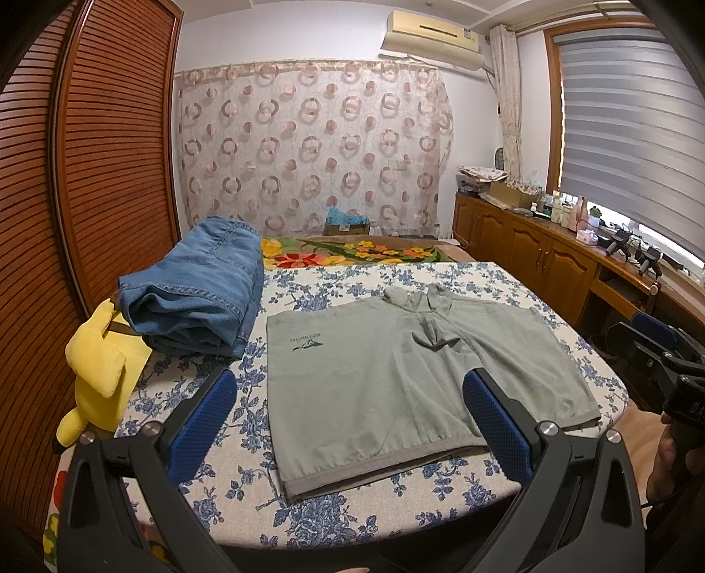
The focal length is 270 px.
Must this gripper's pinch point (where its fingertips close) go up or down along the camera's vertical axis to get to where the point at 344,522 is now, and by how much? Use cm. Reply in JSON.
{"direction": "down", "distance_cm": 14.2}

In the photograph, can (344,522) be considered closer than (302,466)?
Yes

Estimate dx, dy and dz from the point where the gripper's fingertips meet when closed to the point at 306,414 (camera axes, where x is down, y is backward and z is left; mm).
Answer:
(85, -116, 43)

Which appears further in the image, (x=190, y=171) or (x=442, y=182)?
(x=442, y=182)

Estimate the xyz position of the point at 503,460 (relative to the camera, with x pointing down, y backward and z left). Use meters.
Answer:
(0.054, -0.065, -0.049)

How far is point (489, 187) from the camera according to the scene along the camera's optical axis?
178.5 centimetres

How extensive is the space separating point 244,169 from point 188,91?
0.903 m

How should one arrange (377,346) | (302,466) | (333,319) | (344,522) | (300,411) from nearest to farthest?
1. (344,522)
2. (302,466)
3. (300,411)
4. (377,346)
5. (333,319)

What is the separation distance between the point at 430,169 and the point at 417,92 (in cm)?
68.7

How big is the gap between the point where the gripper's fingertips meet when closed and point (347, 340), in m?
0.221

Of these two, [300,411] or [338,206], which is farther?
[338,206]

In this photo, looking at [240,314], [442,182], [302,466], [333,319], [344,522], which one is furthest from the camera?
[442,182]

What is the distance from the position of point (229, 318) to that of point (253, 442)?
143 millimetres

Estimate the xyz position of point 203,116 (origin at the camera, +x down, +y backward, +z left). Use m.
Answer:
(-1.381, -1.562, 1.156)

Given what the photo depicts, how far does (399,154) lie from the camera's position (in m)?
1.957

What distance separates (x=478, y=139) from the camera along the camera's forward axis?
196.7 centimetres

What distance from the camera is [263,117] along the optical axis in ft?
5.510

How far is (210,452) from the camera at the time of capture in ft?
0.637

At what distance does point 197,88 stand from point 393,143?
1689 mm

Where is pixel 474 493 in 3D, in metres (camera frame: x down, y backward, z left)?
(0.172, -0.167, -0.106)

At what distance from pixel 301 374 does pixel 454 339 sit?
0.652 ft

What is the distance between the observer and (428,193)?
2122 millimetres

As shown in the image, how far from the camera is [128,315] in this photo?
0.720ft

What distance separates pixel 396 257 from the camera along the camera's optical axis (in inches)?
53.20

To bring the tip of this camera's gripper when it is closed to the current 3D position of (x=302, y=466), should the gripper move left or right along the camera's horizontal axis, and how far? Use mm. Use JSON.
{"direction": "left", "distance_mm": 40}

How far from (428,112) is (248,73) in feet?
4.856

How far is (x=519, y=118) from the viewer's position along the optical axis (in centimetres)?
155.6
